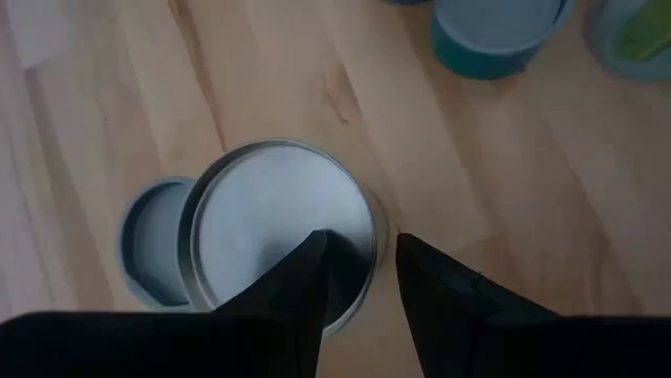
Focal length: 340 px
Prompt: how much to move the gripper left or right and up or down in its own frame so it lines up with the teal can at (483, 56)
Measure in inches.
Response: Right by 2.5 in, up by 2.4 in.

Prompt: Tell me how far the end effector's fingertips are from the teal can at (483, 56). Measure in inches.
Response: Approximately 4.8 in.

